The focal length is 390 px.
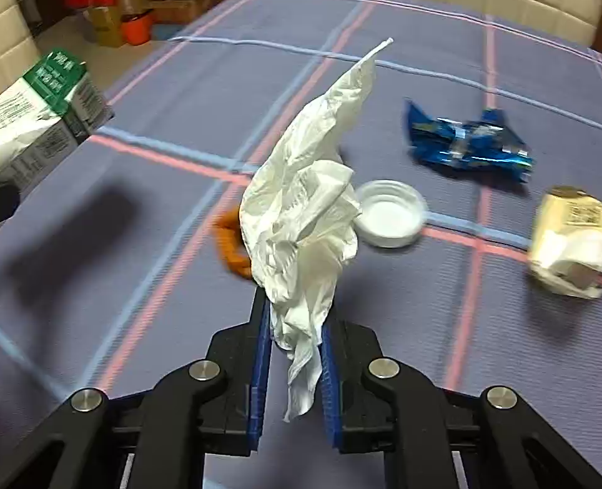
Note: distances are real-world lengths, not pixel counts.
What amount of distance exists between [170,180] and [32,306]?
0.12 meters

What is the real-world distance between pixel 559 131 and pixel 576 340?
0.608ft

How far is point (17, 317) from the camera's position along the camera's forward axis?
0.18 m

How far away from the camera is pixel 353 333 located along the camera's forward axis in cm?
9.7

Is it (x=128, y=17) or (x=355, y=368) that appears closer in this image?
(x=355, y=368)

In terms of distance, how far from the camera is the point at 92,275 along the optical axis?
0.20m

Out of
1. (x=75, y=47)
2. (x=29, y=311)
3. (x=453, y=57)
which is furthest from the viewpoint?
(x=75, y=47)

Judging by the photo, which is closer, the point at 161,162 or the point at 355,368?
the point at 355,368

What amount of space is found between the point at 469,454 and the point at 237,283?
14.8 cm

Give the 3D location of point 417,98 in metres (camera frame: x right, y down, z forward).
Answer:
(0.095, -0.115, 0.282)

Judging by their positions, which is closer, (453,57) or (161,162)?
(161,162)

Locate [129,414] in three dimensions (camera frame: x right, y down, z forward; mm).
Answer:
(-35, 37, 70)

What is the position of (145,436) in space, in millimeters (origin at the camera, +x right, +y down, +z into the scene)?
(-27, 35, 58)

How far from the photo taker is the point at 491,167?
0.769ft

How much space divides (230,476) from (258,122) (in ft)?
0.75

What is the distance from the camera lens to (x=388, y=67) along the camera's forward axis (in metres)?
0.31

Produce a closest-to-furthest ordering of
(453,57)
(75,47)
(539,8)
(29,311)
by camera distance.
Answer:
(29,311)
(453,57)
(539,8)
(75,47)

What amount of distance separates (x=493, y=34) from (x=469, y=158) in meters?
0.26

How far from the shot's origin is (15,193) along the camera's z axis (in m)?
0.15

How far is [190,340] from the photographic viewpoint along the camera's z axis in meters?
0.18

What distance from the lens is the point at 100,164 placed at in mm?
253

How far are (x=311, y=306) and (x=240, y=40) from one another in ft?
1.11

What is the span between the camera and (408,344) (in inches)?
6.85
